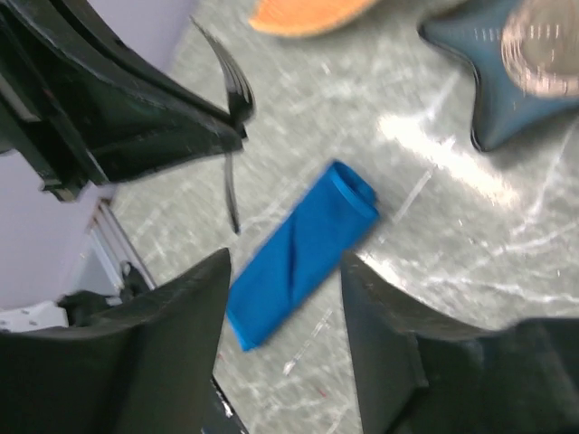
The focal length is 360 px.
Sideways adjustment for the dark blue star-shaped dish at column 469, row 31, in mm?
156 mm right to line up with the dark blue star-shaped dish at column 469, row 31.

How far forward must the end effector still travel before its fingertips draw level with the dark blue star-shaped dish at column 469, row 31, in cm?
24.4 cm.

